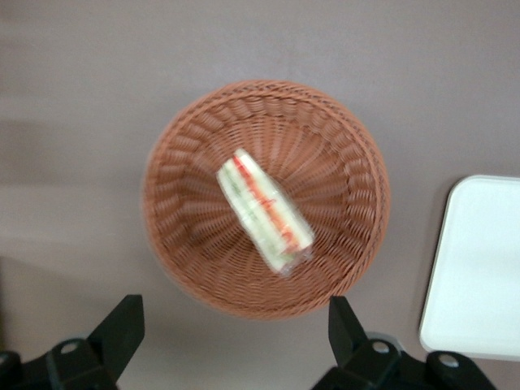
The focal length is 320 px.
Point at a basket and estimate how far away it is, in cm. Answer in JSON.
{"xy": [305, 140], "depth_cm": 39.7}
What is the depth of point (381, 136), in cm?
40.6
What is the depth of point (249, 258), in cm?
43.5
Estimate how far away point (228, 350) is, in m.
0.482
